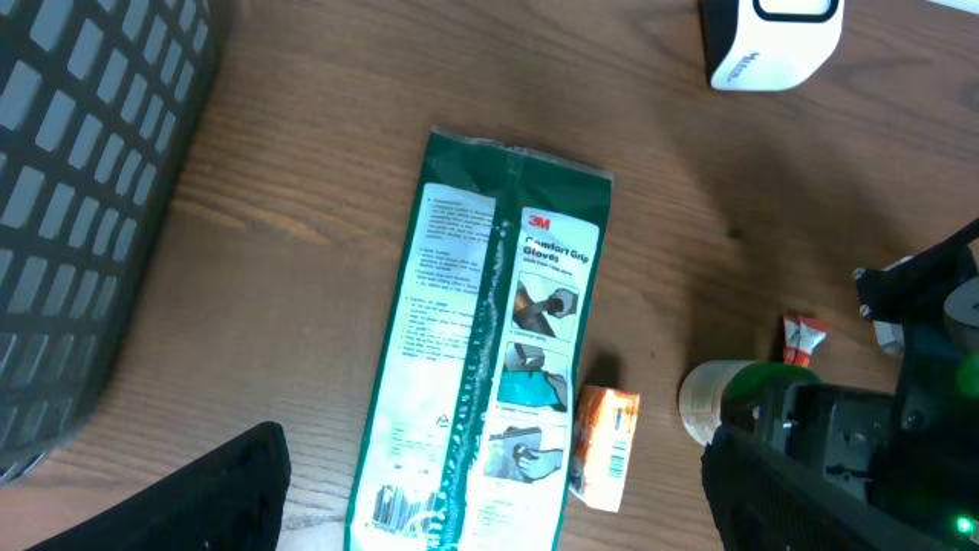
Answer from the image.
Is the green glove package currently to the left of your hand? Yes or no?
Yes.
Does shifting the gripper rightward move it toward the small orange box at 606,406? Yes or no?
Yes.
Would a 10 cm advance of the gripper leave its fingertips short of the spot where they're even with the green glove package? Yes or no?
Yes.
